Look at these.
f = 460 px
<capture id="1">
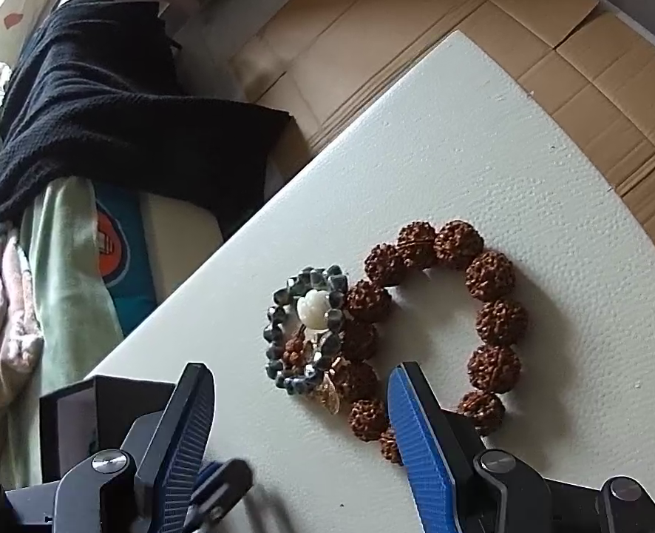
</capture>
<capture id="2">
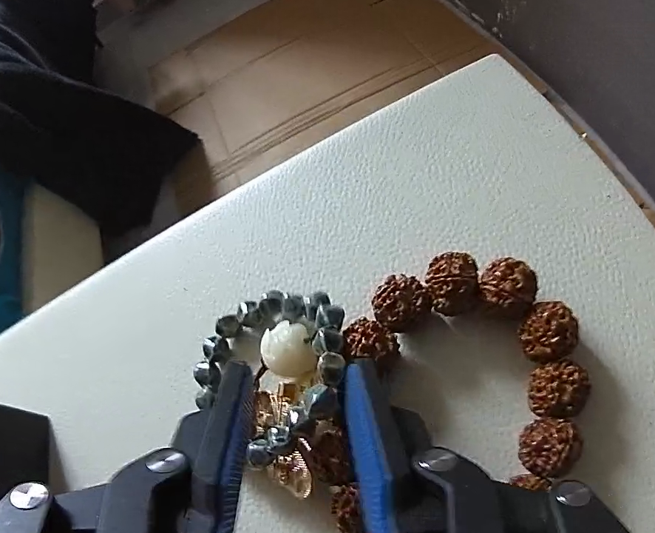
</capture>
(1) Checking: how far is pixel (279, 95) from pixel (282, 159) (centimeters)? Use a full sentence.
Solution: A string stretched from pixel (279, 95) to pixel (282, 159) would measure 16.4 centimetres.
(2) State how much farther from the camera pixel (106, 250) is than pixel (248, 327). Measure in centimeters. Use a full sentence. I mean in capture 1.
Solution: Relative to pixel (248, 327), pixel (106, 250) is further back by 33.0 centimetres.
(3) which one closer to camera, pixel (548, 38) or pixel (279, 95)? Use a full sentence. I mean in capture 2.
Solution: Looking at pixel (548, 38) and pixel (279, 95), the camera sits closer to pixel (548, 38).
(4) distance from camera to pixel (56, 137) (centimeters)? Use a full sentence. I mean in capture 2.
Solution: Pixel (56, 137) appears at a camera distance of 56.3 centimetres.
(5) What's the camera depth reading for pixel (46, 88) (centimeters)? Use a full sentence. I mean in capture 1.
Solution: Relative to the camera, pixel (46, 88) sits at a depth of 72.2 centimetres.
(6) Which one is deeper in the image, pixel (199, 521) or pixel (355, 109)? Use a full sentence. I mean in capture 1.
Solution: Measured from the camera, the farther of pixel (355, 109) and pixel (199, 521) is pixel (355, 109).
